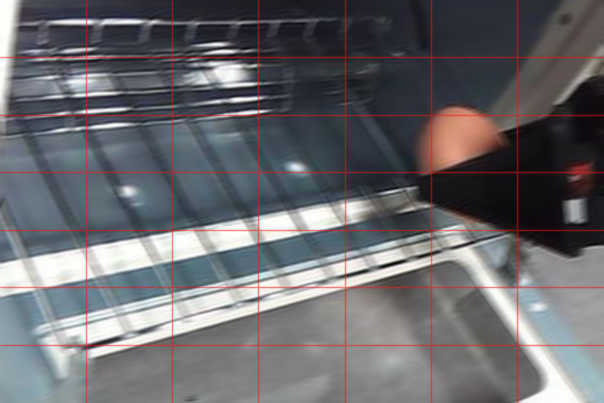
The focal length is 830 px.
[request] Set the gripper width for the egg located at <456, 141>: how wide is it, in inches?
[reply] 1.5
